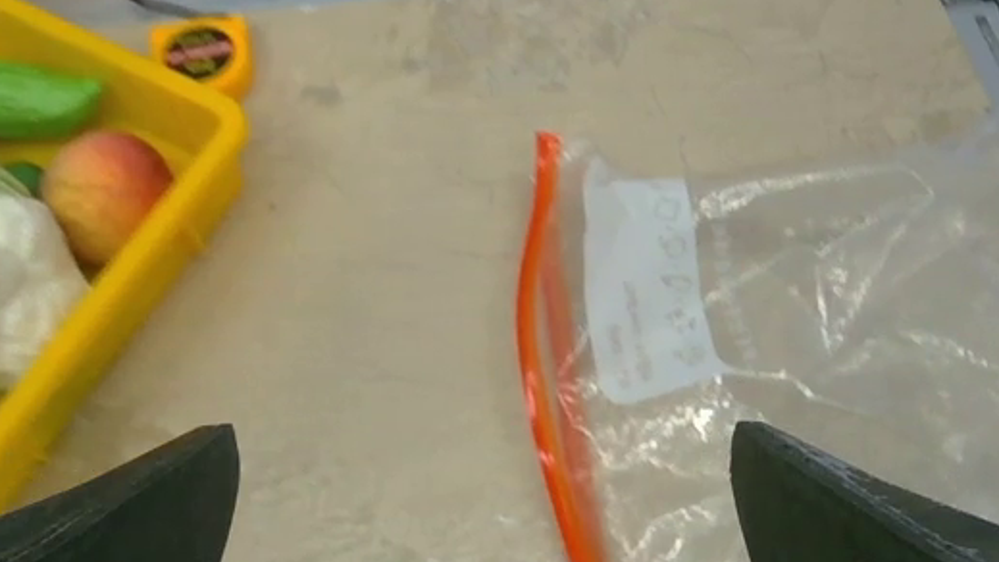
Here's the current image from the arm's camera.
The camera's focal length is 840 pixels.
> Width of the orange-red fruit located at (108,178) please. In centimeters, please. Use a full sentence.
To grasp the orange-red fruit located at (108,178), the gripper must open about 5.0 cm.
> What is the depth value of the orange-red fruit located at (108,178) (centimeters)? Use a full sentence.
The distance between the lens and the orange-red fruit located at (108,178) is 39.7 cm.
